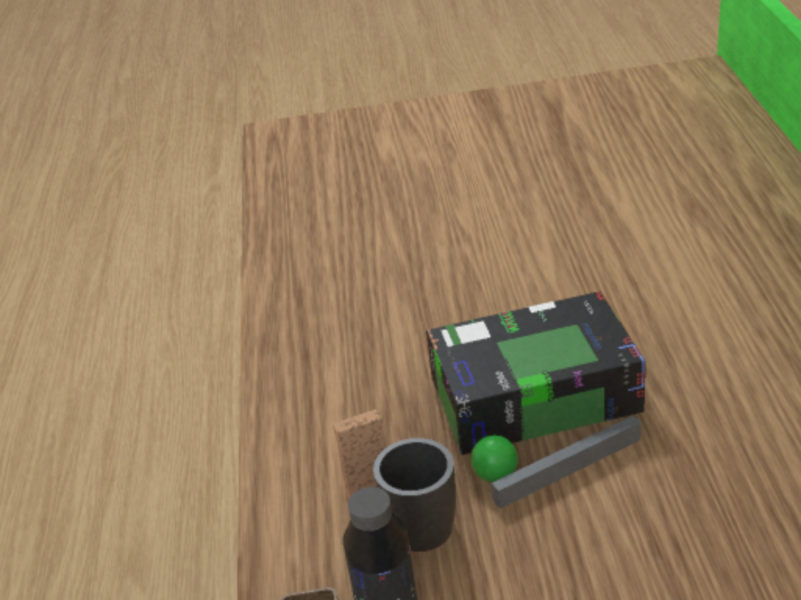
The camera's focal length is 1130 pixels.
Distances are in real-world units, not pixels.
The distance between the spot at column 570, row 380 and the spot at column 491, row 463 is 10.3 cm.
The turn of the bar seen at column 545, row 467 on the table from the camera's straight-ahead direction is 66°.
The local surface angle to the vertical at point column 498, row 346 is 90°.
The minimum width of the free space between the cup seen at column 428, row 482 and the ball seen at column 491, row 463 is 3.5 cm.
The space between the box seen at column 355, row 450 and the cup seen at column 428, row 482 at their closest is 2.0 cm.
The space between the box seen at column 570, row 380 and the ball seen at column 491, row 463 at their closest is 1.3 cm.
